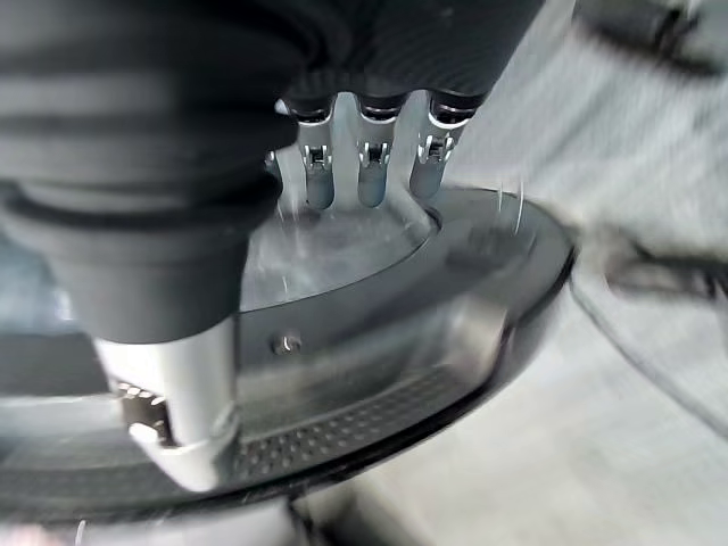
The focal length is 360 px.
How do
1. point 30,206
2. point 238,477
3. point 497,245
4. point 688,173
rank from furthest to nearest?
point 688,173
point 497,245
point 238,477
point 30,206

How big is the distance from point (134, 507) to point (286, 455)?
5.0cm

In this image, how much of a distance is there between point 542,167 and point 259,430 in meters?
0.538

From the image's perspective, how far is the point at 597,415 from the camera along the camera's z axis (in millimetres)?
593

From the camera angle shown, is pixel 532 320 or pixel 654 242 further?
pixel 654 242

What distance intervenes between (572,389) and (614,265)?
0.746 ft

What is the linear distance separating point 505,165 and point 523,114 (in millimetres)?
67

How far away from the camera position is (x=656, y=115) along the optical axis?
16.08 inches

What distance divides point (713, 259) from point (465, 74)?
0.543 meters

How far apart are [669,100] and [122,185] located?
1.838 ft

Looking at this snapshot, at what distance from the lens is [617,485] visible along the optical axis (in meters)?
0.629

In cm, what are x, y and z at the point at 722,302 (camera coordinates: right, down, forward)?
(46.4, 1.5, 43.8)

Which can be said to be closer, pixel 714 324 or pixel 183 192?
pixel 183 192

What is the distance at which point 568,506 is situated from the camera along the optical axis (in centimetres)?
73.3

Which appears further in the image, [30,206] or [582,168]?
[582,168]

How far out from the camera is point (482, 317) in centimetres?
10.3

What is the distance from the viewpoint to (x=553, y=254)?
0.125 meters

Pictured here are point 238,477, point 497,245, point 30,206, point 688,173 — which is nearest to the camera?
point 30,206

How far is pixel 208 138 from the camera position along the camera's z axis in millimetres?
47

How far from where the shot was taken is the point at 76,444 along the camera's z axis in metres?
0.121

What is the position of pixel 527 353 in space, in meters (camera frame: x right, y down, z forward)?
(0.053, 0.018, 0.105)

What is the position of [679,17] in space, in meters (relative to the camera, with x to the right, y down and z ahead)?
(0.344, -0.282, 0.360)

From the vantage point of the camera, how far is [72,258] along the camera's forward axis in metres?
0.042
